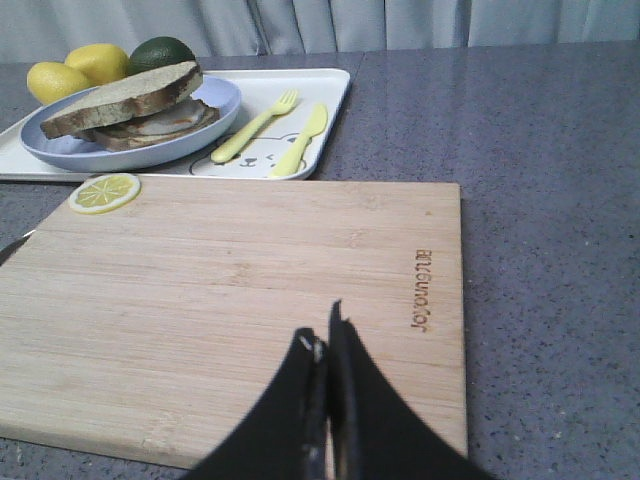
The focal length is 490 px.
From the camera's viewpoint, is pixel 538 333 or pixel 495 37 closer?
pixel 538 333

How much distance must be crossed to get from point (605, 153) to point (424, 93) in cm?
21.0

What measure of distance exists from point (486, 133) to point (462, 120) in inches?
1.47

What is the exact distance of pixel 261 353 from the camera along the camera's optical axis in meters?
0.273

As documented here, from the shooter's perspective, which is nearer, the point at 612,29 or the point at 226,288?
the point at 226,288

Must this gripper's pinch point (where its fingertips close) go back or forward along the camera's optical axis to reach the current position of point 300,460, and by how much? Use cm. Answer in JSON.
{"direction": "back", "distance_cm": 5.2}

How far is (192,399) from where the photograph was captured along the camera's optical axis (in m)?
0.255

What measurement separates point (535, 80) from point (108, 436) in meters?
0.553

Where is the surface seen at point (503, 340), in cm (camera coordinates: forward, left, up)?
(28.4, -10.7, -6.4)

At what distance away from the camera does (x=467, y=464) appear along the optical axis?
63mm

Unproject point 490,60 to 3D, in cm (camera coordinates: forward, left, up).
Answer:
(63.1, -22.1, 21.4)

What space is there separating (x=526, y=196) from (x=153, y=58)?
457mm

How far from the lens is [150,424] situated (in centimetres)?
24.6

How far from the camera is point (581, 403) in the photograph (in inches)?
9.81

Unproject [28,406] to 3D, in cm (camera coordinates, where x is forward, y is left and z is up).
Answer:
(26.1, 15.2, -9.4)

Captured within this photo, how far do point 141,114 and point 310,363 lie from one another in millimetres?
408

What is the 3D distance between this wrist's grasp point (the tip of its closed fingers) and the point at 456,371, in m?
0.156

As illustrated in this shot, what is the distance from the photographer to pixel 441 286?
0.299 m

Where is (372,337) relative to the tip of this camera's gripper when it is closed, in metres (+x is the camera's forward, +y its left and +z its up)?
(0.157, -0.028, -0.029)

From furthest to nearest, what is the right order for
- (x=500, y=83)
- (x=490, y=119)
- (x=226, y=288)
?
(x=500, y=83) → (x=490, y=119) → (x=226, y=288)

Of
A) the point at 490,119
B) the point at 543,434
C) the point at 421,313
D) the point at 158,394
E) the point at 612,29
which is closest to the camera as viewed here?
the point at 543,434

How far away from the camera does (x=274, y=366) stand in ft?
0.870

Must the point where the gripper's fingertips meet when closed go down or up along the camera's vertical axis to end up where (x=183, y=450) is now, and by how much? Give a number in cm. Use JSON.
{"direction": "down", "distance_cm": 7.3}

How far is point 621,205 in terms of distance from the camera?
14.63 inches

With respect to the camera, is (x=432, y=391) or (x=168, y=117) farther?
(x=168, y=117)

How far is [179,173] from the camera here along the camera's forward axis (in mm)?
472

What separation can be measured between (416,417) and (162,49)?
0.616 meters
